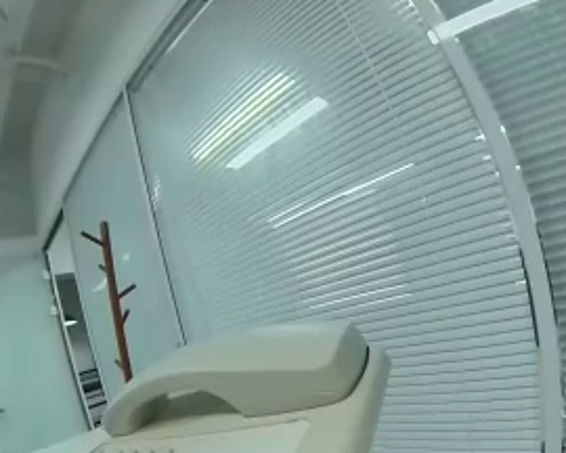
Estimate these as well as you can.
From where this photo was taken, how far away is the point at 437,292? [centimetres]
66.5 cm

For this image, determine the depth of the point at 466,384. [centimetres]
59.2 cm

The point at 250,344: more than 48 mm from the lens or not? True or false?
true

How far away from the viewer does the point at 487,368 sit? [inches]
22.6 in

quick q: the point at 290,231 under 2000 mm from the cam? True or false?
true

